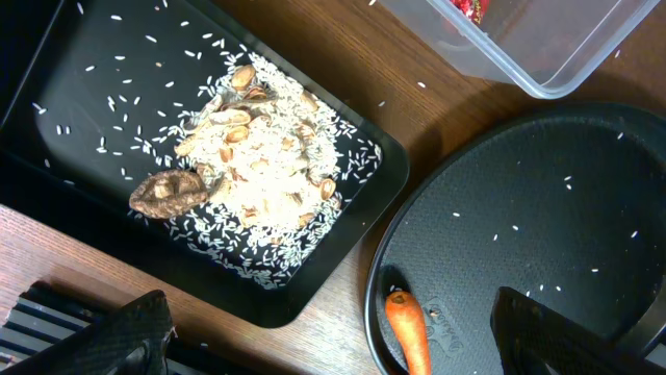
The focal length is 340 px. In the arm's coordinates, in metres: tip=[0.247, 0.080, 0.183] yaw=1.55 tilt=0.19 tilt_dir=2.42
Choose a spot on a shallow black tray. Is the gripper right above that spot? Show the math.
Shallow black tray: pixel (84, 208)
Going straight down, the gripper lands at: (304, 162)
Error right in the picture ≈ -0.168 m
Error up in the picture ≈ -0.034 m
Picture right, in the arm's axes = (cos(yaw), sin(yaw)) = (cos(1.55), sin(1.55)) = (0.021, 1.000)
Picture up, in the arm's axes = (-sin(yaw), cos(yaw)) = (-1.000, 0.021)
Move = error right × picture right + error up × picture up = -0.168 × (0.021, 1.000) + (-0.034) × (-1.000, 0.021) = (0.030, -0.169) m
New position = tip + move = (0.247, 0.080) + (0.030, -0.169) = (0.277, -0.089) m
Length of the move = √(0.030² + (-0.169)²) = 0.172 m
Lined up (within 0.02 m)? 0.172 ≥ 0.02, so no
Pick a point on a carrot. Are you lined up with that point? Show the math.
Carrot: pixel (403, 307)
Going straight down, the gripper lands at: (304, 162)
Error right in the picture ≈ 0.091 m
Error up in the picture ≈ -0.142 m
Picture right, in the arm's axes = (cos(yaw), sin(yaw)) = (cos(1.55), sin(1.55)) = (0.021, 1.000)
Picture up, in the arm's axes = (-sin(yaw), cos(yaw)) = (-1.000, 0.021)
Move = error right × picture right + error up × picture up = 0.091 × (0.021, 1.000) + (-0.142) × (-1.000, 0.021) = (0.144, 0.088) m
New position = tip + move = (0.247, 0.080) + (0.144, 0.088) = (0.391, 0.168) m
Length of the move = √(0.144² + 0.088²) = 0.169 m
Lined up (within 0.02 m)? 0.169 ≥ 0.02, so no
